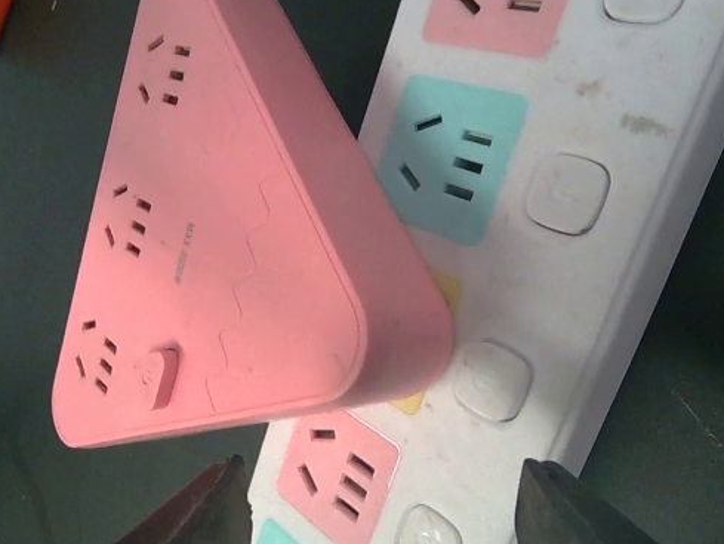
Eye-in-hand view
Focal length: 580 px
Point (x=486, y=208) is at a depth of 13 cm.
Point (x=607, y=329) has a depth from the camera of 11 cm.
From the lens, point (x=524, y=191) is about 12 cm away.
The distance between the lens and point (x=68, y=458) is 30 cm.
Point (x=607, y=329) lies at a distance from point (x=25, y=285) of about 34 cm.
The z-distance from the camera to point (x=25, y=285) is 35 cm.
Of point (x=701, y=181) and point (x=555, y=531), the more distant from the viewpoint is point (x=701, y=181).
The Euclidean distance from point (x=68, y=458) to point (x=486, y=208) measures 28 cm.
